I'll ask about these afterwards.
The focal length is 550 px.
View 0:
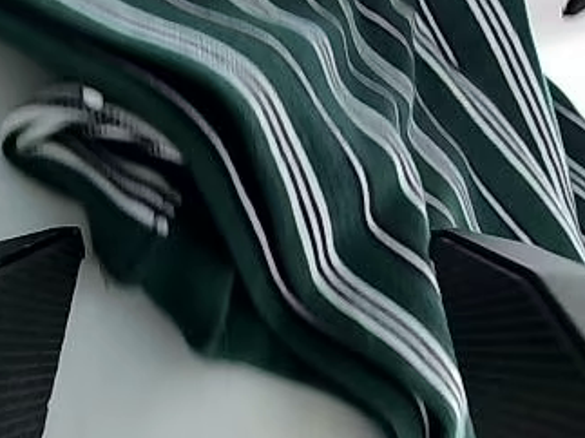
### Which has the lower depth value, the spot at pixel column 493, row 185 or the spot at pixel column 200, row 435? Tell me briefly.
Looks like the spot at pixel column 200, row 435.

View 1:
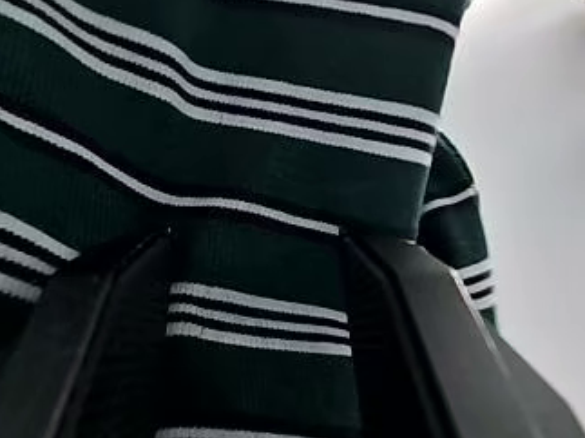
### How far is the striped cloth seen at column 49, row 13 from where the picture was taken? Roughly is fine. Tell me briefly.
Looks like 9 centimeters.

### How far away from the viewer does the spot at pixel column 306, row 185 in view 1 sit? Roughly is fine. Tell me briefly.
11 centimeters, roughly.

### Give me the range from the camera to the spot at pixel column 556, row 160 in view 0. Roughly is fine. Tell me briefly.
About 21 centimeters.

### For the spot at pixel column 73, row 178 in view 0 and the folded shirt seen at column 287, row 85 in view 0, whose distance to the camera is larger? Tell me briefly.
It's the folded shirt seen at column 287, row 85 in view 0.

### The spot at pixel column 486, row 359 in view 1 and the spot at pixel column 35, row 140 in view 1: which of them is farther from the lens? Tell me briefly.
That would be the spot at pixel column 35, row 140 in view 1.

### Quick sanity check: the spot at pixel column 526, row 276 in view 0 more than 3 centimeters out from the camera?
yep

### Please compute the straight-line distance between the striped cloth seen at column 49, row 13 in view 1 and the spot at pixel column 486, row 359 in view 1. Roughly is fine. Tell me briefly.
Straight line: 9 centimeters.

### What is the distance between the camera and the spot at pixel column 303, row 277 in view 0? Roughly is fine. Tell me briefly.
Looks like 12 centimeters.

